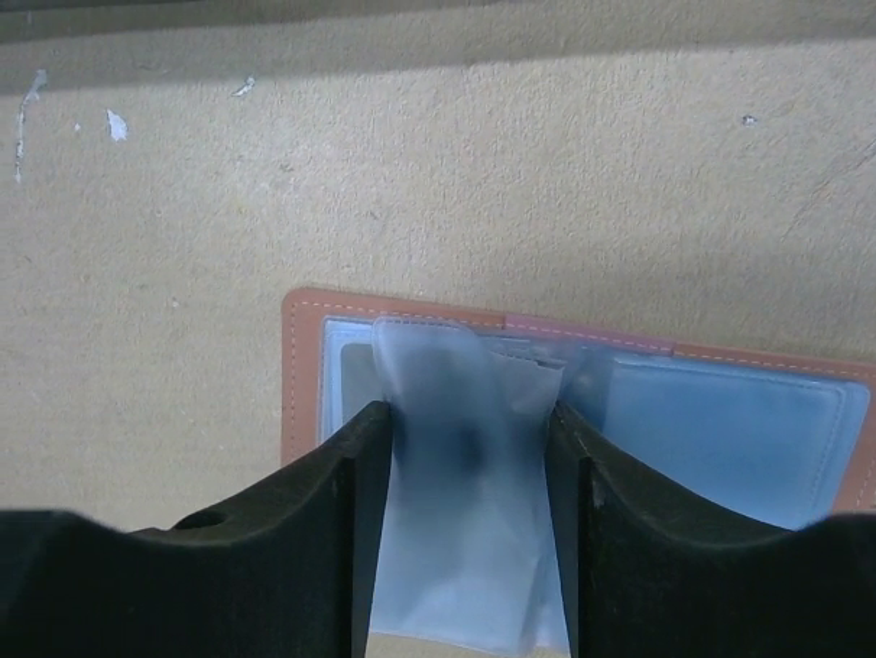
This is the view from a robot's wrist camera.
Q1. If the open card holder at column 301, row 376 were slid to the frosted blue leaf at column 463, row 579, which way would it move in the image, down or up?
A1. down

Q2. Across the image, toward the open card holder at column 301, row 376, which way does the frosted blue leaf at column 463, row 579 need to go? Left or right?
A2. left

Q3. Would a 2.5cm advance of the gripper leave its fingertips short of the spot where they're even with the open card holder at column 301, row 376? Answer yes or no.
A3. No

